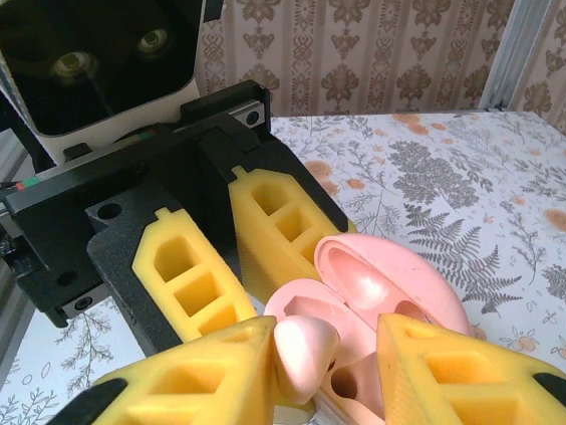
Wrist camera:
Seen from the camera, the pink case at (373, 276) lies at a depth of 9.9 centimetres.
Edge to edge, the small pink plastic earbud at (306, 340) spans 1.1 centimetres.
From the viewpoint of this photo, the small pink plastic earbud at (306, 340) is 7.6 centimetres away.
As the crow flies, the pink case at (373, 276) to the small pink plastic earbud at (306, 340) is 2.9 centimetres.
